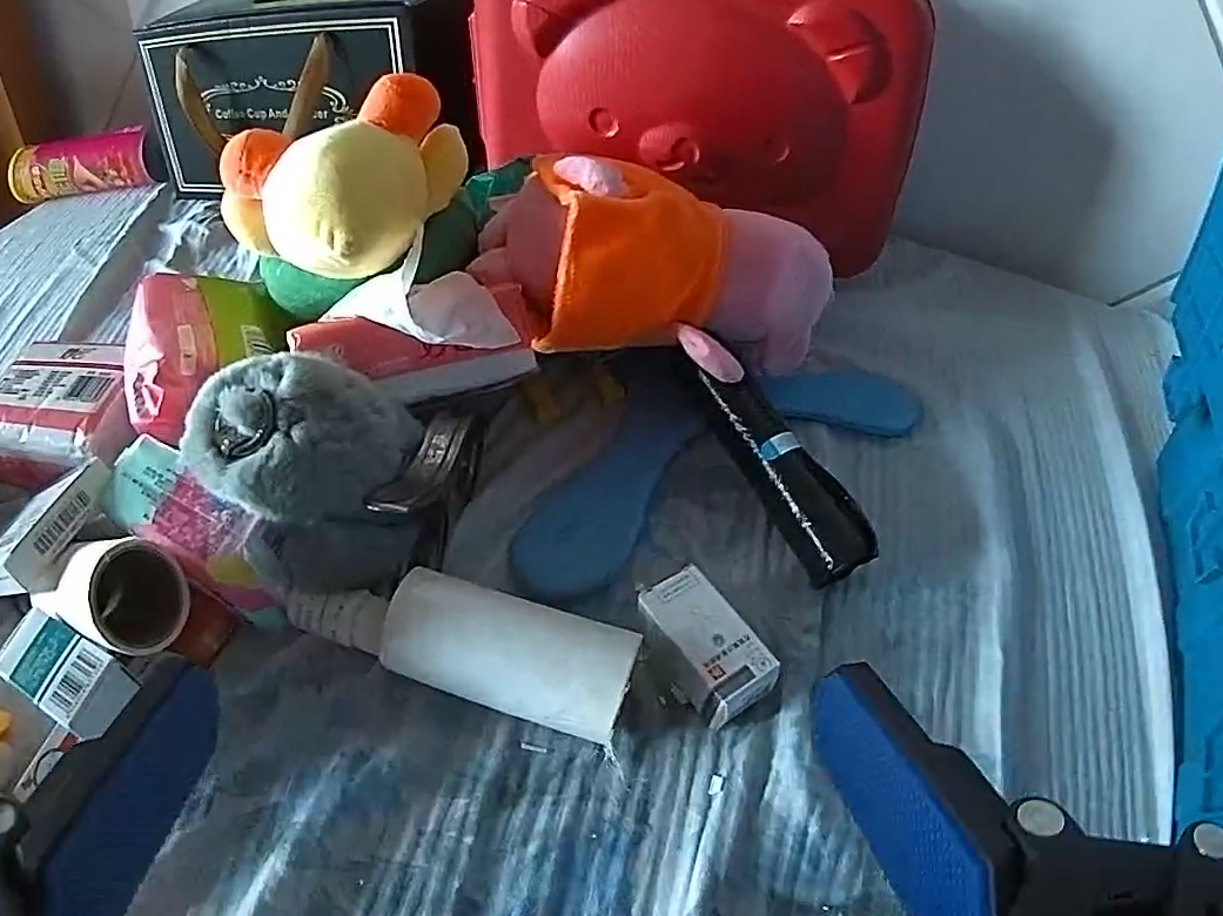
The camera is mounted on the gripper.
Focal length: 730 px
Question: Of the white lint roller or the grey plush, which would a left-moving sweep hit last?
Answer: the grey plush

Question: If you counted objects on each side of the photo's vertical midline, which side's count, right or left, would include the grey plush?
Answer: left

